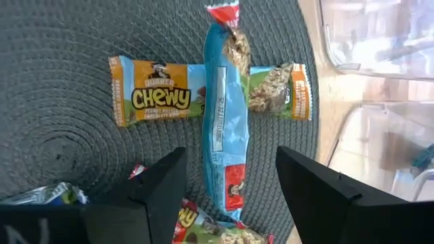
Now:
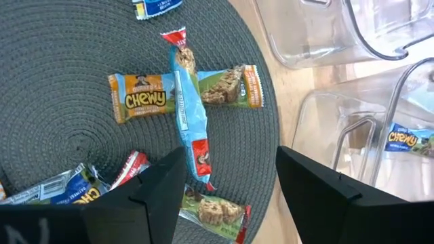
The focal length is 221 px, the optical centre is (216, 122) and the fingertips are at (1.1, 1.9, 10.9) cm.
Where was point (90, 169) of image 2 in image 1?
[75, 192]
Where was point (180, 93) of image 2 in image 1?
[222, 100]
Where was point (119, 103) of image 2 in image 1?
[122, 98]
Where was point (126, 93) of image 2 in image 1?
[134, 87]
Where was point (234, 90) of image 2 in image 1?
[279, 96]
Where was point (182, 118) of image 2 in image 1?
[217, 135]
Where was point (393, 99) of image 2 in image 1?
out of view
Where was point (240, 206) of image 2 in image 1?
[262, 237]
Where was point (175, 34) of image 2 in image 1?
[227, 10]
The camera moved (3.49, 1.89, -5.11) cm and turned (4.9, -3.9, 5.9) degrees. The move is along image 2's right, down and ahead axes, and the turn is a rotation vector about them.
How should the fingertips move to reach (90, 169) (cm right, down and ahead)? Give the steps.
Same point in image 1: (75, 192)
Lens distortion: small
Corrected for the turn = (75, 192) rotated by (-4.9, 3.9, -5.9) degrees = (100, 224)
Disparity in y = 224 - 169 = 55 px
Pixels from centre = 224 - 122 = 102 px
Depth = (focal length * move down - pixels from centre * move ahead) / disparity = (221 * 1.89 - 102 * (-5.11)) / 55 = (417.69 - (-521.22)) / 55 = 938.91 / 55 = 17.1 cm
Right of the camera = (x - centre x) * depth / focal length = (90 - 216) * 17.1 / 221 = -9.7 cm
Down from the camera = (y - centre y) * depth / focal length = (169 - 122) * 17.1 / 221 = 3.6 cm
From the fingertips = (right, down, depth) - fingertips = (-9.7, 3.6, 17.1) - (1.1, 1.9, 10.9) = (-10.8, 1.7, 6.2) cm
If I closed now, would that point be between the fingertips? no
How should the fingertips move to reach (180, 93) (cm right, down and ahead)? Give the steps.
Same point in image 1: (222, 100)
Lens distortion: small
Corrected for the turn = (222, 100) rotated by (-4.9, 3.9, -5.9) degrees = (236, 118)
Disparity in x = 236 - 180 = 56 px
Pixels from centre = 236 - 216 = 20 px
Depth = (focal length * move right - pixels from centre * move ahead) / disparity = (221 * 3.49 - 20 * (-5.11)) / 56 = (771.29 - (-102.2)) / 56 = 873.49 / 56 = 15.6 cm
Right of the camera = (x - centre x) * depth / focal length = (180 - 216) * 15.6 / 221 = -2.5 cm
Down from the camera = (y - centre y) * depth / focal length = (93 - 122) * 15.6 / 221 = -2.0 cm
From the fingertips = (right, down, depth) - fingertips = (-2.5, -2.0, 15.6) - (1.1, 1.9, 10.9) = (-3.6, -3.9, 4.7) cm
If I closed now, would that point be between the fingertips? no
